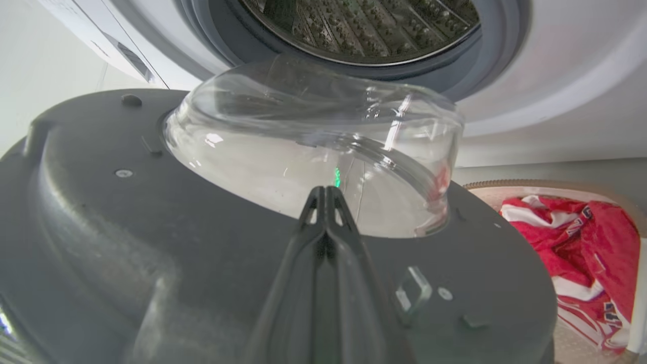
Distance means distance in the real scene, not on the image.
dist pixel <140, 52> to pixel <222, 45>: 123 mm
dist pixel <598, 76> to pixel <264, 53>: 387 mm
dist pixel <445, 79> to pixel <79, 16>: 434 mm
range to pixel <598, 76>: 202 mm
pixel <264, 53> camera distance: 381 mm
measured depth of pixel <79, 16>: 266 mm
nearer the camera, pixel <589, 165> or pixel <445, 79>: Pixel <445, 79>
